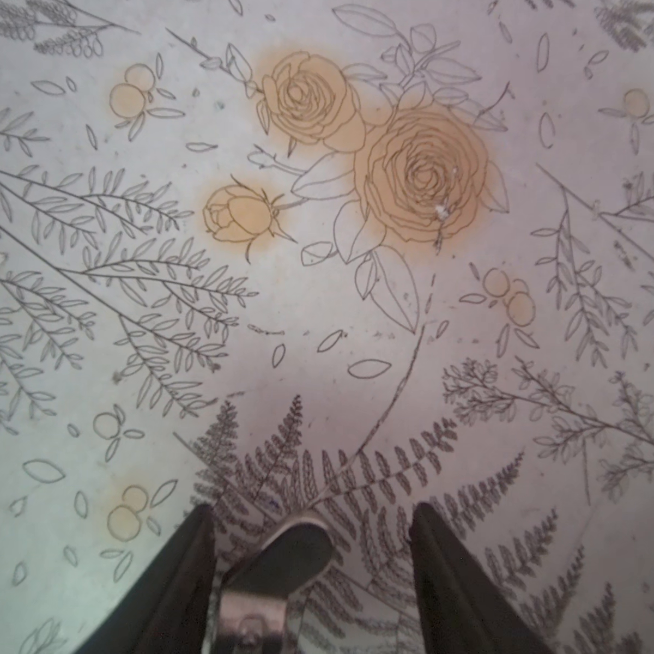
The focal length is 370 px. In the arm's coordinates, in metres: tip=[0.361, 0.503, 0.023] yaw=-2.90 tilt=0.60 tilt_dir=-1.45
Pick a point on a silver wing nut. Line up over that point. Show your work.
Silver wing nut: at (283, 557)
Where the gripper would land: (308, 521)
Error right in the picture ≈ -0.007 m
Error up in the picture ≈ -0.007 m
Picture right, in the arm's axes = (cos(yaw), sin(yaw)) = (cos(-2.90), sin(-2.90)) = (-0.971, -0.239)
Picture up, in the arm's axes = (-sin(yaw), cos(yaw)) = (0.239, -0.971)
Move = error right × picture right + error up × picture up = -0.007 × (-0.971, -0.239) + (-0.007) × (0.239, -0.971) = (0.005, 0.008) m
New position = tip + move = (0.361, 0.503) + (0.005, 0.008) = (0.366, 0.511) m
Length of the move = √(0.005² + 0.008²) = 0.009 m
Already lined up (within 0.02 m)? 0.009 < 0.02, so yes
